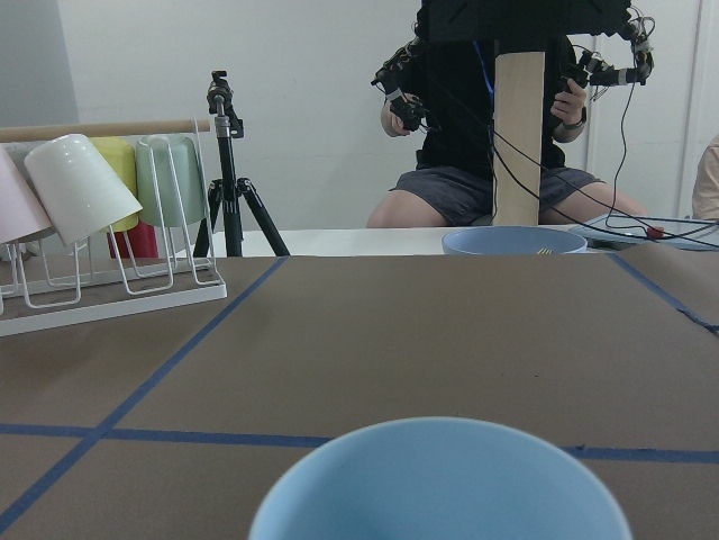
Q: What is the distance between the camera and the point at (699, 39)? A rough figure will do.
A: Somewhere near 2.22m.
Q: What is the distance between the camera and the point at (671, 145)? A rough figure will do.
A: Somewhere near 2.36m.
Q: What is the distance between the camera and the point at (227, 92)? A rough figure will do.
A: Somewhere near 0.80m.
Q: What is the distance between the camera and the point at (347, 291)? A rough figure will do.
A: Somewhere near 0.53m.
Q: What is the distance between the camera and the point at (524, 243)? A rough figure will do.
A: Somewhere near 0.80m.
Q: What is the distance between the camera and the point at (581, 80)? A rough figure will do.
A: Somewhere near 1.29m.
